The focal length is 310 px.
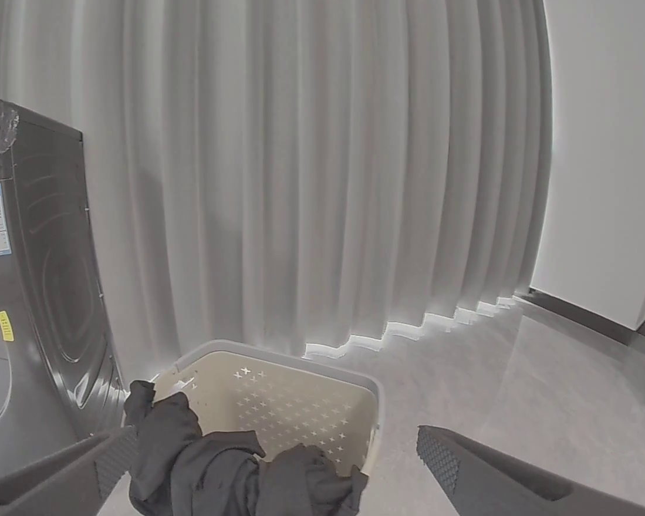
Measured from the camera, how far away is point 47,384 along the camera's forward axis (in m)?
0.38

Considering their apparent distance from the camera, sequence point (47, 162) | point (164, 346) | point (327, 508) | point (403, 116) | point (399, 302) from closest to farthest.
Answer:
point (327, 508) < point (47, 162) < point (164, 346) < point (403, 116) < point (399, 302)

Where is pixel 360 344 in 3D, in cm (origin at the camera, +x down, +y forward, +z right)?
(37.0, 128.6, 16.6)

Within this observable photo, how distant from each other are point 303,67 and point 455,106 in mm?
724

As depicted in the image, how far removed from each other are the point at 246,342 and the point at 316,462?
0.73 metres

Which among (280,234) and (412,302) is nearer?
(280,234)

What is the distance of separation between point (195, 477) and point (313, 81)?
1024 mm

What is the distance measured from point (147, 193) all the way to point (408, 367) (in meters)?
1.10

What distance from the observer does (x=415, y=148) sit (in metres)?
1.17

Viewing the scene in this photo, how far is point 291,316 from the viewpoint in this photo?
1.07 m

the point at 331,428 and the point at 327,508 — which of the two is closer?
the point at 327,508

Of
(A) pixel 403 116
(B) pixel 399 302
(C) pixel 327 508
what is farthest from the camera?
(B) pixel 399 302

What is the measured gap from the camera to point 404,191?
3.925 feet

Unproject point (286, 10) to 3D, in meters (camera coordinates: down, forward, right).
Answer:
(-0.779, 0.806, -0.086)

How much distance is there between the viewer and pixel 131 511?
0.47 meters

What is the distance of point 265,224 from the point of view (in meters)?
0.99

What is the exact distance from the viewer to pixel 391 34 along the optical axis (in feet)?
3.20

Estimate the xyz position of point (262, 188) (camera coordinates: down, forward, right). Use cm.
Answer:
(-22.3, 95.0, -18.9)

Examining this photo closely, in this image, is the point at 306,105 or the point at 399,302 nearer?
the point at 306,105

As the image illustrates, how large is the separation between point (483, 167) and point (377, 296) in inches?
31.26

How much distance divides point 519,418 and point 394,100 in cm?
116.0

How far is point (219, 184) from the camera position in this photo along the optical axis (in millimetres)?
877

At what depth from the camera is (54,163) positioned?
0.46m
